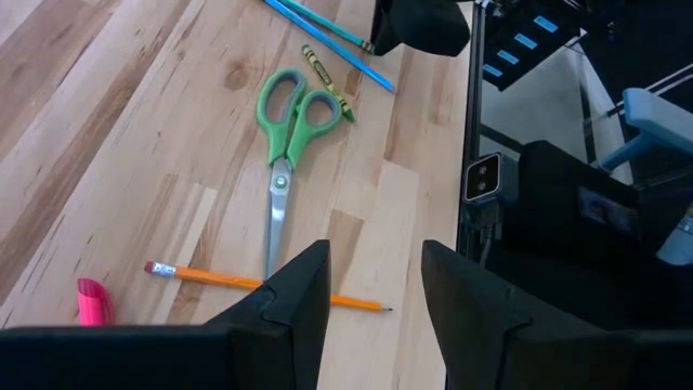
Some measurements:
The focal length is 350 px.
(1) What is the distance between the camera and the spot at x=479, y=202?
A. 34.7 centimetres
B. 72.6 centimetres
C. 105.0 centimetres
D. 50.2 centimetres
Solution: A
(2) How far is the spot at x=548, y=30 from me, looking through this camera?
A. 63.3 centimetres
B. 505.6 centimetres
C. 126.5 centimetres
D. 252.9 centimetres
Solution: A
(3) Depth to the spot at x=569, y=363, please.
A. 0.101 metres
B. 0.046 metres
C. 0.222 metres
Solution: B
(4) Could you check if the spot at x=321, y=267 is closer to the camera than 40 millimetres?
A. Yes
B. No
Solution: B
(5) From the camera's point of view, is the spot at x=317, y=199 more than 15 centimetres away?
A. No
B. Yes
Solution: B
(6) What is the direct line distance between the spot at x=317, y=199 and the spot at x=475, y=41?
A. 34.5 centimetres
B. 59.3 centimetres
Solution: A
